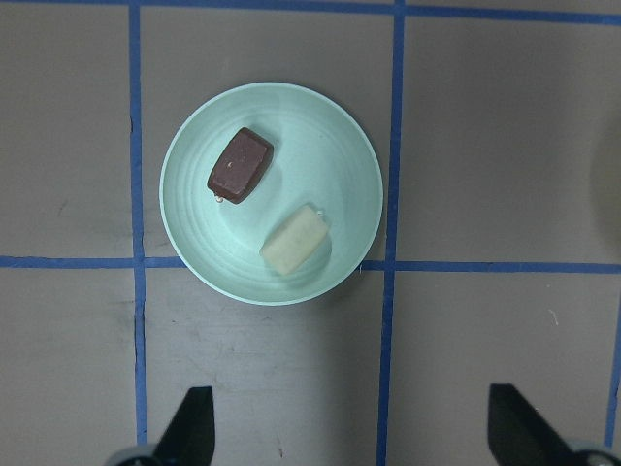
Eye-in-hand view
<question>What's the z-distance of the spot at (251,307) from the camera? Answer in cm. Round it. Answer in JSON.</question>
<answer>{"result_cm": 44}</answer>
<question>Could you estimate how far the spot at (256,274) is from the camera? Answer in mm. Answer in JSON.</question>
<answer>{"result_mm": 431}</answer>
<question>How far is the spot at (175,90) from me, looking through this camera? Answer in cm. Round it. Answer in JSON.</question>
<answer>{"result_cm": 42}</answer>
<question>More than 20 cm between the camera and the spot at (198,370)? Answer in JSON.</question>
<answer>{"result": true}</answer>
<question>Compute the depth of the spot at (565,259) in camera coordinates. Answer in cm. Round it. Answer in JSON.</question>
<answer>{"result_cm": 45}</answer>
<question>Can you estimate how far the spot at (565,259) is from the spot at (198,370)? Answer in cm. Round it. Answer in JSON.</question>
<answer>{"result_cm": 38}</answer>
